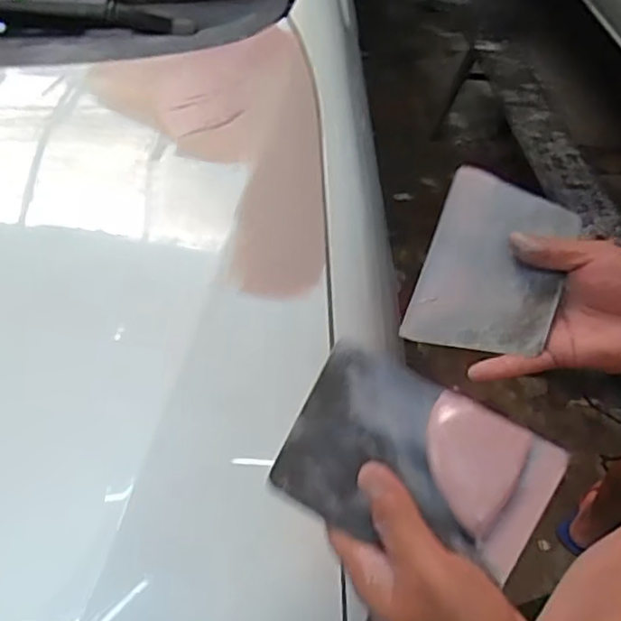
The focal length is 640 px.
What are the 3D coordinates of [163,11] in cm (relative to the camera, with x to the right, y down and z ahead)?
(-17.6, -35.8, 77.0)

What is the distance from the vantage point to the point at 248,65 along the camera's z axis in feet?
2.456

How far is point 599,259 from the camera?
0.442 meters

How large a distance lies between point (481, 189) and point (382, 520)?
0.285 m

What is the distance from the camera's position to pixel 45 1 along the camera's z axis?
0.738m

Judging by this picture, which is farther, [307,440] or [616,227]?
[616,227]

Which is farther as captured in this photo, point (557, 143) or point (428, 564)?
point (557, 143)

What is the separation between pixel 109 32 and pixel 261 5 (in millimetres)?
195

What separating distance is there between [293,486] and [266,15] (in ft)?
2.199

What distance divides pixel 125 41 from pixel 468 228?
49.6 centimetres

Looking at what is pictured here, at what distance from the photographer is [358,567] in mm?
320

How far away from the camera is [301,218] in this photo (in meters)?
0.666

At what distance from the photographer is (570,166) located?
1.995 m

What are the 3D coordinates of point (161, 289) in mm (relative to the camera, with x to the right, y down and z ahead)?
(-186, -26, 799)

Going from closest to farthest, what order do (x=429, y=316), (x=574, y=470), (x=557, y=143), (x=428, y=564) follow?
(x=428, y=564) < (x=429, y=316) < (x=574, y=470) < (x=557, y=143)

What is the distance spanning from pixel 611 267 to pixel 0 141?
613 mm

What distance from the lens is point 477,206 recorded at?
0.496 m

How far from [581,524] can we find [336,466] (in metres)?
1.474

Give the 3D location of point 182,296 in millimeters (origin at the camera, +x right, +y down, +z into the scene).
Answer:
(-158, -17, 797)

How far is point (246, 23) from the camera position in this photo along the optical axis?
2.641 ft

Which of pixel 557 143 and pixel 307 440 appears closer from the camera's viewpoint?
pixel 307 440

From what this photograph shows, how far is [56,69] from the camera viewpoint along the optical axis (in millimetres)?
692

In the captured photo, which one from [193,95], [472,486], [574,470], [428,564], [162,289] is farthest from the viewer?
[574,470]
